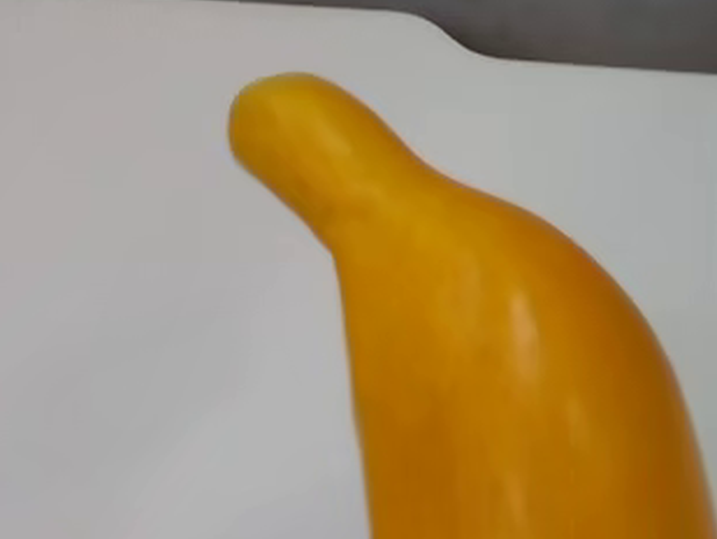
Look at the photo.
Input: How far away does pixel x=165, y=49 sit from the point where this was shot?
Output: 623 millimeters
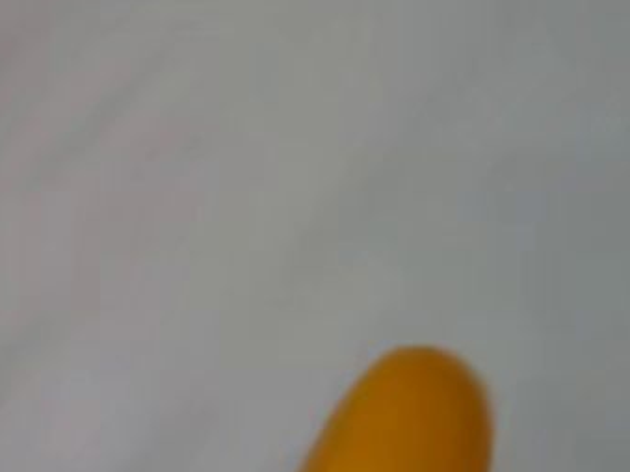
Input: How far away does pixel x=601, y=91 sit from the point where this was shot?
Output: 406 millimeters
